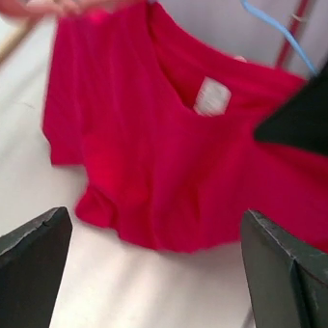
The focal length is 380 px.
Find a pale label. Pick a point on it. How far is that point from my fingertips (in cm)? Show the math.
Where the fingertips would meet: pixel (153, 218), depth ≈ 14.9 cm
Pale label: pixel (210, 95), depth ≈ 34.0 cm
Forward = object depth - fingertip depth = 34.0 - 14.9 = 19.1 cm
Right of the fingertips ≈ 4.4 cm
Down from the fingertips ≈ -8.8 cm
Total distance = √(forward² + right² + down²) = √(19.1² + 4.4² + (-8.8)²) = 21.5 cm
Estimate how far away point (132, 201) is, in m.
0.476
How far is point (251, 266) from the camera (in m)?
0.132
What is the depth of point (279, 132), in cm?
30.0
